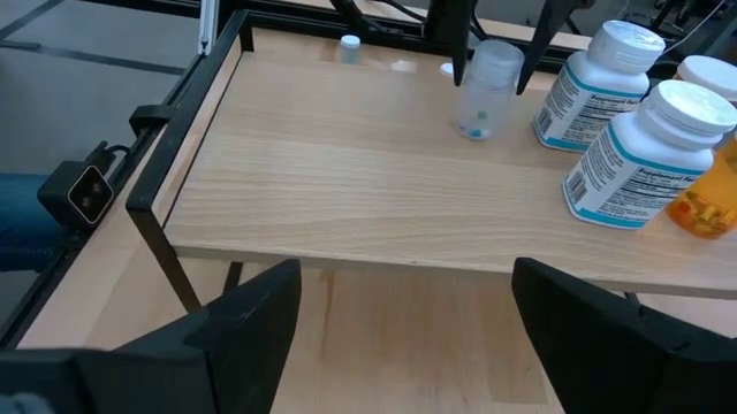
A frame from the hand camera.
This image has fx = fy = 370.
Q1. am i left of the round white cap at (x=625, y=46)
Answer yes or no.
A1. yes

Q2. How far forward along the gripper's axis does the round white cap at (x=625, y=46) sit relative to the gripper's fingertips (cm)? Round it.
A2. around 14 cm

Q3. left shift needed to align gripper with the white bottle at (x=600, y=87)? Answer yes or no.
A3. no

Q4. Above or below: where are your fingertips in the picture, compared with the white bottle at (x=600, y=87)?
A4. below

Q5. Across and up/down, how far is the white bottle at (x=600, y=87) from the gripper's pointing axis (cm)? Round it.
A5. 14 cm right and 4 cm up

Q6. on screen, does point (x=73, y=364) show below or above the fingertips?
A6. below

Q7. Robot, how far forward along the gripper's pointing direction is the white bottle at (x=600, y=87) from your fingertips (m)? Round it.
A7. around 0.15 m

